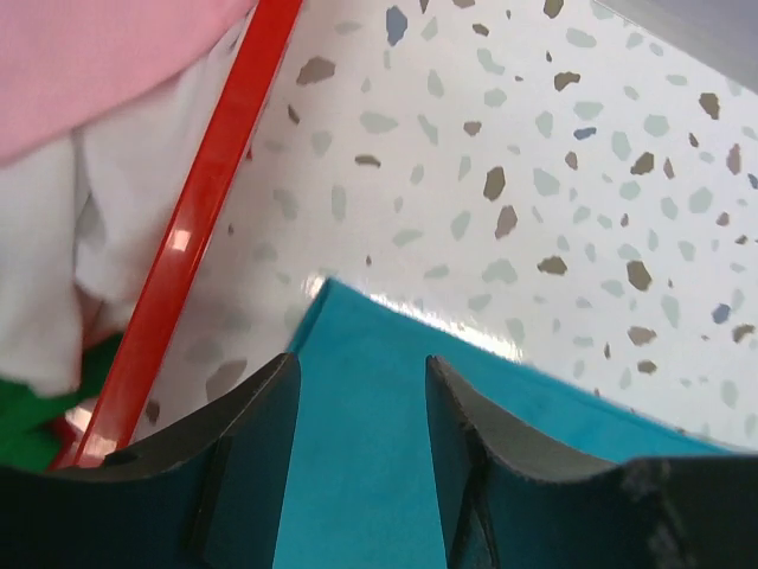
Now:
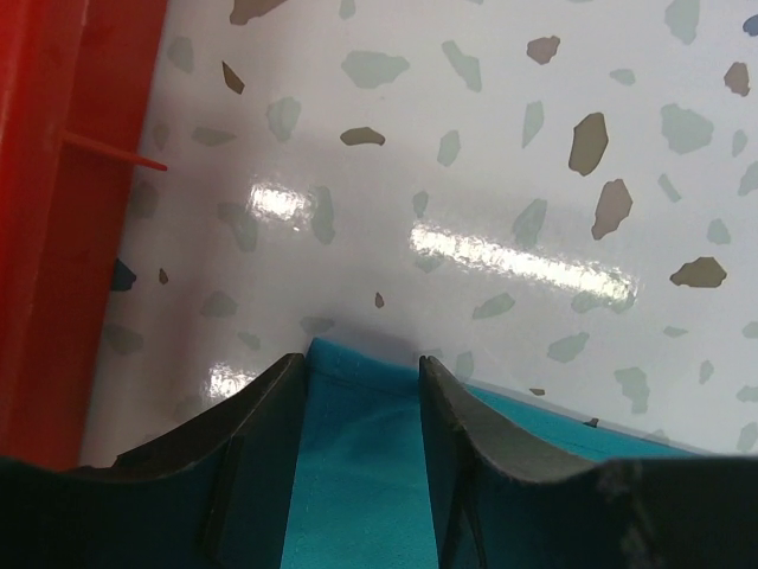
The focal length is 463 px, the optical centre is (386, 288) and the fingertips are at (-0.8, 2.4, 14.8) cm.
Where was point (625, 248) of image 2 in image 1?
[513, 246]
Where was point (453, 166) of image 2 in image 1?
[418, 185]
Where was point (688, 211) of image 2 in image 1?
[547, 229]
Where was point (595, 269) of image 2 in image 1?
[496, 256]
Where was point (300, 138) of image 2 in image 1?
[330, 155]
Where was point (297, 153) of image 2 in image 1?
[327, 164]
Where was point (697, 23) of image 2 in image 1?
[551, 128]
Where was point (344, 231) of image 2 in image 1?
[351, 215]
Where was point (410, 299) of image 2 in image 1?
[387, 262]
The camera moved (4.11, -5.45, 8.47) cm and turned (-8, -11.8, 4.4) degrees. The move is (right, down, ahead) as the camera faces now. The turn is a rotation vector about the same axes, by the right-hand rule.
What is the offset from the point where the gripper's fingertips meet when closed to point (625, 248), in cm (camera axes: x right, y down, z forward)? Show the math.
In image 1: (513, 246)
Lens distortion: small
Corrected for the turn = (513, 246) rotated by (8, 11.8, -4.4) degrees = (622, 158)
Shift in y = 158 - 248 = -90 px
Pixels from centre = 158 - 288 = -130 px
Depth = (focal length · move down - pixels from centre · move ahead) / shift = (463 · (-5.45) - (-130) · 8.47) / (-90) = (-2523.35 - (-1101.1)) / (-90) = -1422.25 / (-90) = 15.8 cm
Right of the camera = (x - centre x) · depth / focal length = (625 - 386) · 15.8 / 463 = 8.2 cm
Down from the camera = (y - centre y) · depth / focal length = (248 - 288) · 15.8 / 463 = -1.4 cm
Offset = (right, down, depth) - fingertips = (8.2, -1.4, 15.8) - (-0.8, 2.4, 14.8) = (9.0, -3.8, 1.0) cm
Between the fingers? no
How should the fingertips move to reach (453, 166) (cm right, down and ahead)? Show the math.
In image 1: (418, 185)
Lens distortion: small
Corrected for the turn = (418, 185) rotated by (8, 11.8, -4.4) degrees = (509, 103)
Shift in y = 103 - 166 = -63 px
Pixels from centre = 103 - 288 = -185 px
Depth = (focal length · move down - pixels from centre · move ahead) / shift = (463 · (-5.45) - (-185) · 8.47) / (-63) = (-2523.35 - (-1566.95)) / (-63) = -956.4 / (-63) = 15.2 cm
Right of the camera = (x - centre x) · depth / focal length = (453 - 386) · 15.2 / 463 = 2.2 cm
Down from the camera = (y - centre y) · depth / focal length = (166 - 288) · 15.2 / 463 = -4.0 cm
Offset = (right, down, depth) - fingertips = (2.2, -4.0, 15.2) - (-0.8, 2.4, 14.8) = (3.0, -6.4, 0.4) cm
Between the fingers? no
